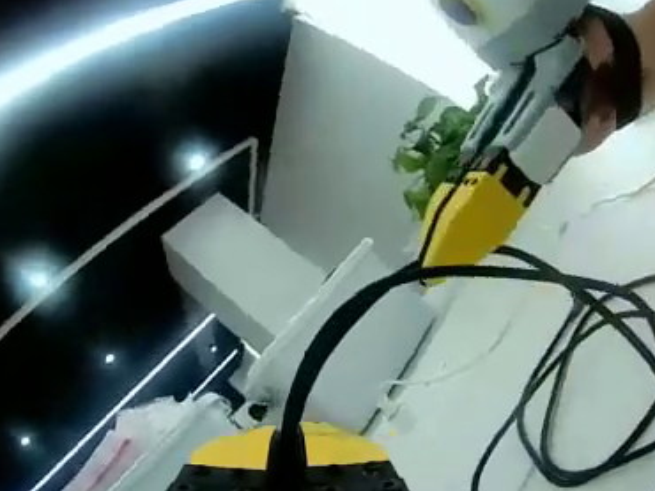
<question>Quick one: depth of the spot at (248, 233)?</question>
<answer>334.2 centimeters</answer>
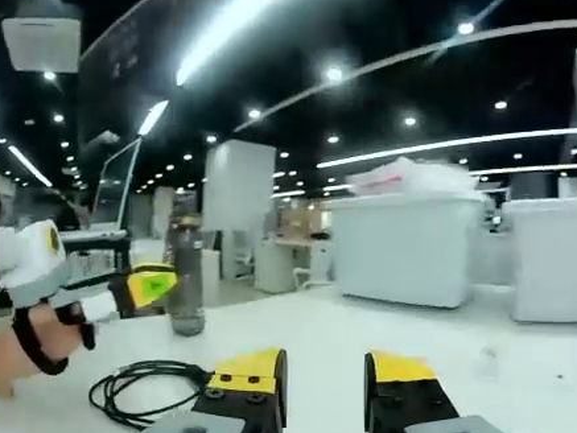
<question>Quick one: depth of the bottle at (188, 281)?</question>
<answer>47.7 centimeters</answer>
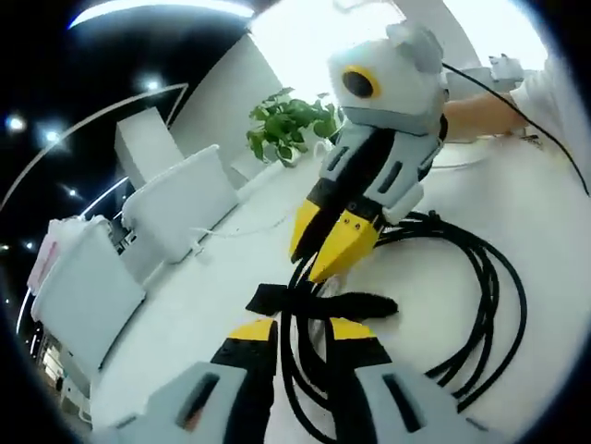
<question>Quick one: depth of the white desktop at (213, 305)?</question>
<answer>22.0 centimeters</answer>
